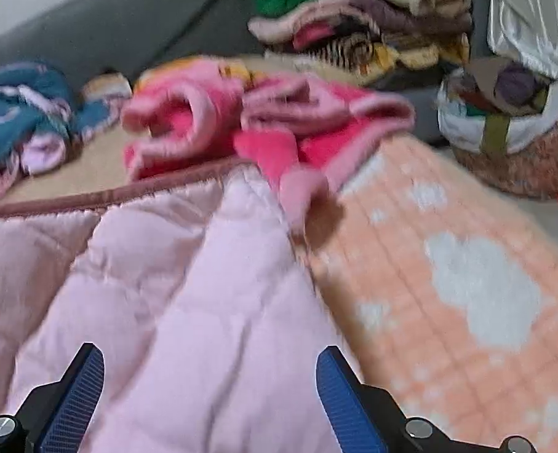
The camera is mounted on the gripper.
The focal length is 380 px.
1. Compare the depth of the surface at column 256, row 142 and the surface at column 84, row 36; which is closer to the camera?
surface at column 256, row 142
2. Which one is more in the foreground, the surface at column 308, row 147 or the surface at column 361, row 261?
surface at column 361, row 261
3. Say which is more distant from the camera: the surface at column 385, row 53 or the surface at column 368, row 438.
surface at column 385, row 53
4. Compute the depth of the surface at column 148, row 173 in camera coordinates. Measure in cm. Just the number.
60.2
5. Find the real distance, not the image one, between the surface at column 385, row 53 and the surface at column 361, row 261. Measure in cm. Just the number.
124.3
